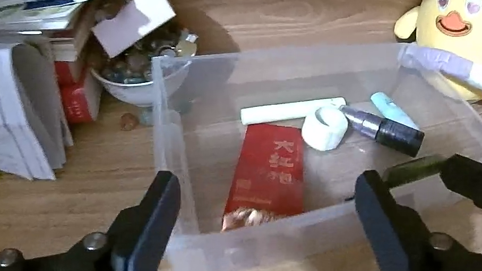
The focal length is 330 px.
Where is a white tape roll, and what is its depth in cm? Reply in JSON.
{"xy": [323, 129], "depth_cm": 28.0}
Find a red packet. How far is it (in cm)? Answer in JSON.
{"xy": [267, 189], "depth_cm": 23.1}
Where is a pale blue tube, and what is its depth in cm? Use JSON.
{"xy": [381, 101], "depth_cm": 33.8}
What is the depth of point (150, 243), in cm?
8.1
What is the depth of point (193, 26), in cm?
36.2
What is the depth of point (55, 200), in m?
0.22
